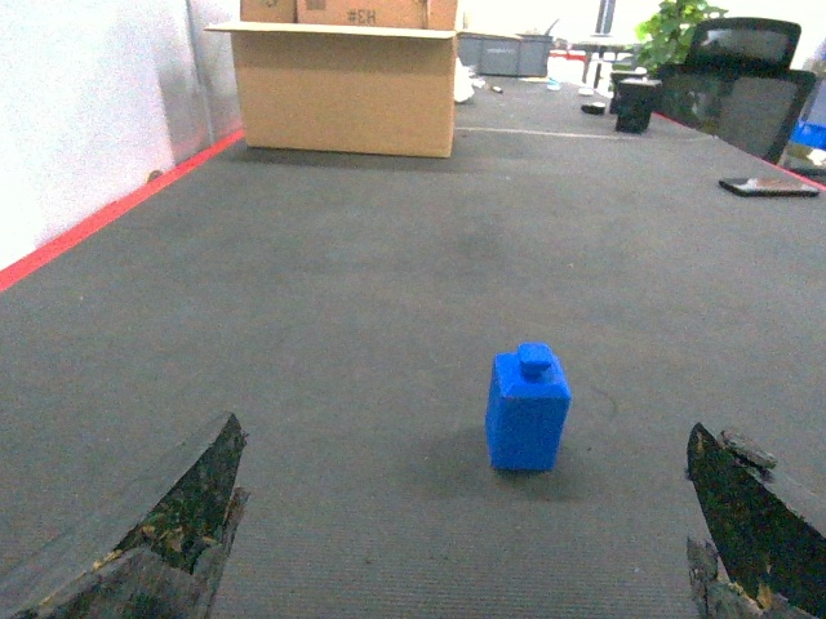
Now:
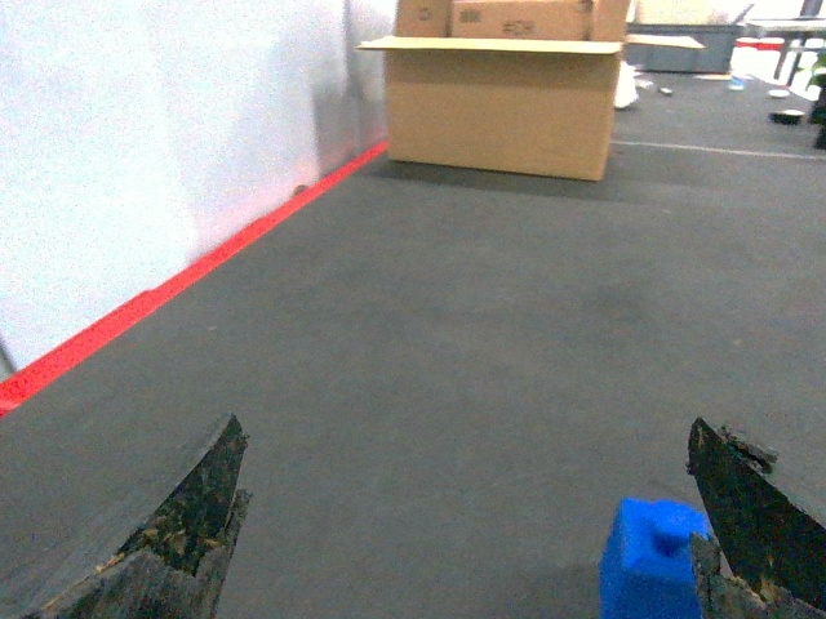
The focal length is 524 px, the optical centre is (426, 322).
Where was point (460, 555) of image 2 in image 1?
[367, 436]
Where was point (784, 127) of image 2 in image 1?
[591, 115]
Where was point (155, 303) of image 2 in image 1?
[9, 281]
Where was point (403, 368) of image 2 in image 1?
[291, 310]
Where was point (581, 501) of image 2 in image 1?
[464, 384]
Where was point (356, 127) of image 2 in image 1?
[207, 114]
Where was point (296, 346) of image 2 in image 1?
[178, 304]
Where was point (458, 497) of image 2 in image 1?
[359, 397]
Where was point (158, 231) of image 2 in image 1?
out of view
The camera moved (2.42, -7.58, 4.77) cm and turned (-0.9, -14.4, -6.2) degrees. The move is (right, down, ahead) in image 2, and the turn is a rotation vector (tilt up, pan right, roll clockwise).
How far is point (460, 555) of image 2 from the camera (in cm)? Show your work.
In image 1: (367, 436)
Lens distortion: small
Without the rotation = (367, 436) rotated by (0.9, 14.4, 6.2) degrees = (488, 428)
Parallax in y = 428 − 555 = -127 px
Pixels from centre = 428 − 322 = 106 px
Depth = (focal length × move down − pixels from centre × move ahead) / parallax = (524 × (-7.58) − 106 × 4.77) / (-127) = (-3971.92 − 505.62) / (-127) = -4477.54 / (-127) = 35.3 cm
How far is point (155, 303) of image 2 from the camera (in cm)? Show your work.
In image 1: (9, 281)
Lens distortion: small
Without the rotation = (9, 281) rotated by (0.9, 14.4, 6.2) degrees = (197, 247)
Parallax in y = 247 − 303 = -56 px
Pixels from centre = 247 − 322 = -75 px
Depth = (focal length × move down − pixels from centre × move ahead) / parallax = (524 × (-7.58) − (-75) × 4.77) / (-56) = (-3971.92 − (-357.75)) / (-56) = -3614.17 / (-56) = 64.5 cm
